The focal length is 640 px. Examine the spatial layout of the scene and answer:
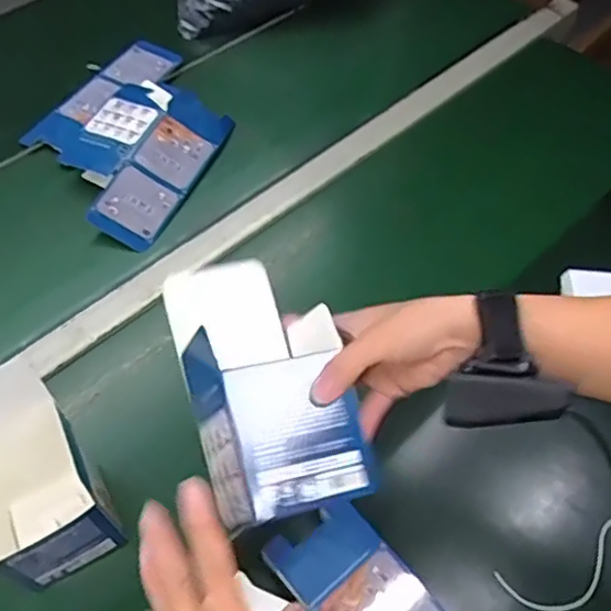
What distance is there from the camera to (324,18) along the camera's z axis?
97.4cm

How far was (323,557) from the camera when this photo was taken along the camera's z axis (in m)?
0.506

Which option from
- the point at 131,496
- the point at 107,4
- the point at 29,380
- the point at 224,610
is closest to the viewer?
the point at 224,610

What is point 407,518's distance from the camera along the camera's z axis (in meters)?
0.697

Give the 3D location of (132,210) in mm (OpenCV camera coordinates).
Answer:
(-194, -107, 720)

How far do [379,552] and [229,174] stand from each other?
49.3 cm

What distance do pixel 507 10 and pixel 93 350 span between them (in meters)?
0.875

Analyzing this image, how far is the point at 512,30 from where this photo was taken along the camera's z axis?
983 mm

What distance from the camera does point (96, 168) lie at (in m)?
0.740

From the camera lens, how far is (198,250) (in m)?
0.697

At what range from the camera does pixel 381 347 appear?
1.311 feet

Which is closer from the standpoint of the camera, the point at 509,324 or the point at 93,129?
the point at 509,324

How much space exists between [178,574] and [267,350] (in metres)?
0.173

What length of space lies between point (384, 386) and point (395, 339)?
0.054 m

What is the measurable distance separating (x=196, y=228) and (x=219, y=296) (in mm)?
290

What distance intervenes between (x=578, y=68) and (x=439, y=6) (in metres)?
0.302

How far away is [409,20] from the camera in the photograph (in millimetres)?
1057

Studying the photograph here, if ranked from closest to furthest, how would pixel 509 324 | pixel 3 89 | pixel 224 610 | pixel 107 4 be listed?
pixel 224 610, pixel 509 324, pixel 3 89, pixel 107 4

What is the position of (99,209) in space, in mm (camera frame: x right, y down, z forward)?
(-229, -107, 715)

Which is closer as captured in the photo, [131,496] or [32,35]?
[131,496]

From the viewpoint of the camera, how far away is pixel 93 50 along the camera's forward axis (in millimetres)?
908

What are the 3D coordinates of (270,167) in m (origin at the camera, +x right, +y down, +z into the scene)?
(-0.045, -0.181, 0.843)

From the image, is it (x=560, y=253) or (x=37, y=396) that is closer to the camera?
(x=37, y=396)
